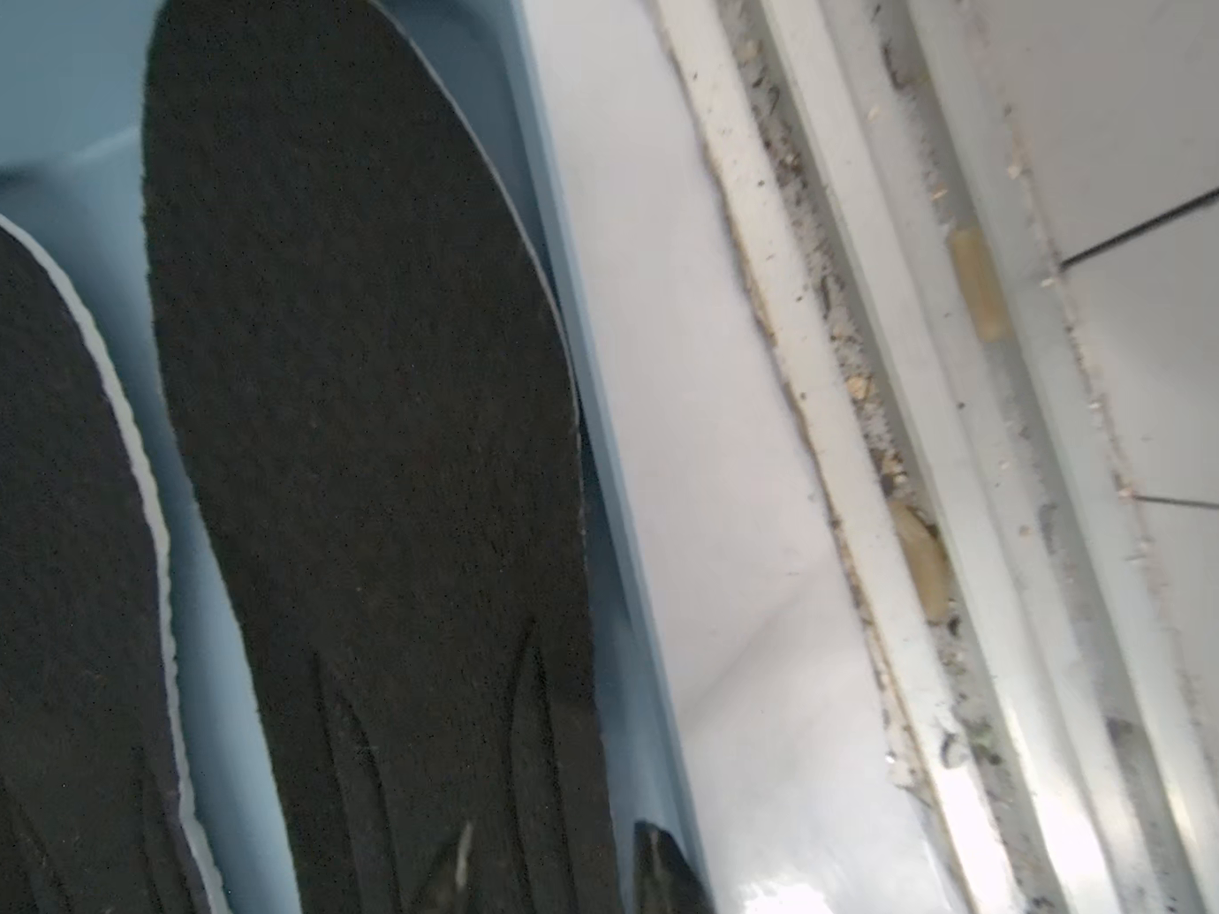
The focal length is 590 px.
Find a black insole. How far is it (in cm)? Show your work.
Pixel: (366, 369)
Opposite edges: (217, 553), (580, 496)
Apparent size = √((580 − 217)² + (553 − 496)²) = 367 px
Physical size ≈ 7.1 cm
Depth = focal length × physical size ÷ apparent size = 590 × 7.1 ÷ 367 = 11.4 cm
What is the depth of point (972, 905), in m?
0.11
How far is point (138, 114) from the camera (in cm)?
12.3
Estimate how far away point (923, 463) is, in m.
0.12
